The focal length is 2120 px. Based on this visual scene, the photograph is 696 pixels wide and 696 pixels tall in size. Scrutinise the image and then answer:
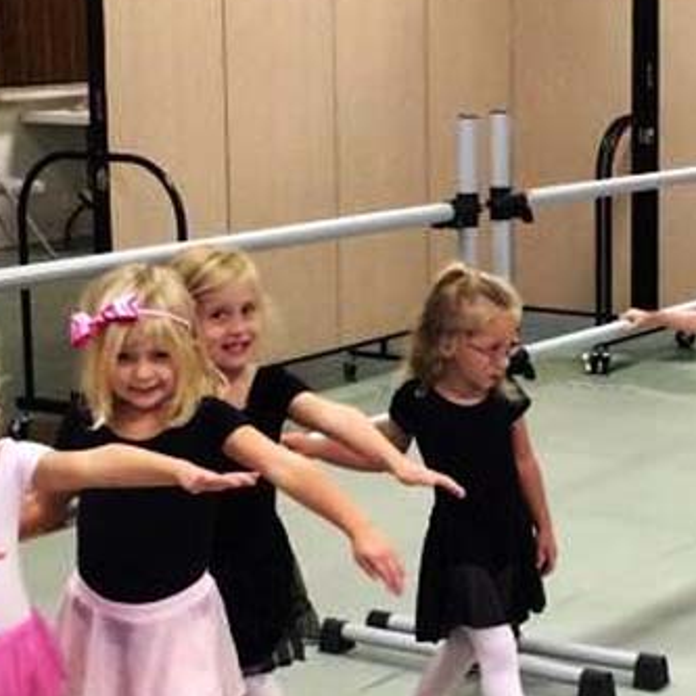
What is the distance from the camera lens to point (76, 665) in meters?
2.96

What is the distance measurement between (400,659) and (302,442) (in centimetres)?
108

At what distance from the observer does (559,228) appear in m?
8.33

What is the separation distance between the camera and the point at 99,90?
662 centimetres

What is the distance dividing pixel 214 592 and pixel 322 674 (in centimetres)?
143

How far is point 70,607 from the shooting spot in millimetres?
2973

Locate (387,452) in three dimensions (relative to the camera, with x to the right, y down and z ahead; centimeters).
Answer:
(6, 15, 305)

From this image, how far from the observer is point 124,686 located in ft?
9.58

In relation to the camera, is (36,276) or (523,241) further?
(523,241)

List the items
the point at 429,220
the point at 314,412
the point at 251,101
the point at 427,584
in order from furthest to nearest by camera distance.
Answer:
the point at 251,101 → the point at 429,220 → the point at 427,584 → the point at 314,412

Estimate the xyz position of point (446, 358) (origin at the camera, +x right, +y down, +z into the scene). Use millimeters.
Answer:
(167, 18, 3633)

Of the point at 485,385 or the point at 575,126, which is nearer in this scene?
the point at 485,385

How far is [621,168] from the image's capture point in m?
8.19

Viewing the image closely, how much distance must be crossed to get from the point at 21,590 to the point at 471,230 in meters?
2.00

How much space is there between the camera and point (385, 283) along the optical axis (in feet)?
25.7

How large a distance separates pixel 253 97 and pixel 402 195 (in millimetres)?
911

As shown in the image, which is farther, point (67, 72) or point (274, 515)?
point (67, 72)

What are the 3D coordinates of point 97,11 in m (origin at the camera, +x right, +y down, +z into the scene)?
(-0.78, -1.04, 6.55)

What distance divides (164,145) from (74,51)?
5.24m

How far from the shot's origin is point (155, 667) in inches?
114

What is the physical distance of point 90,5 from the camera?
652cm

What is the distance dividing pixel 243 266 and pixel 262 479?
0.47 metres

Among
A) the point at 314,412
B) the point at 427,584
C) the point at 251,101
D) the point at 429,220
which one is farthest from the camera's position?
the point at 251,101
